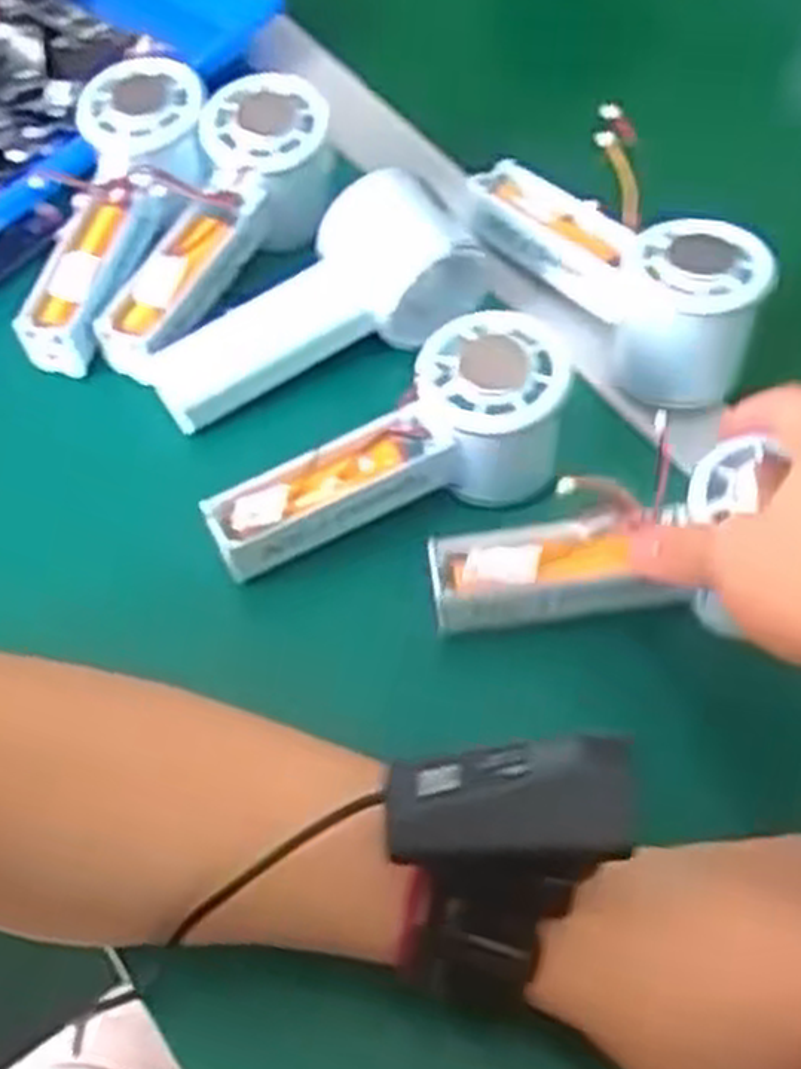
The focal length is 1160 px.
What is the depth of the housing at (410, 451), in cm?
45.7
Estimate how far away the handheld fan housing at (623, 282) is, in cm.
50.4
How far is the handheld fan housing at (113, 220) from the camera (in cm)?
53.1
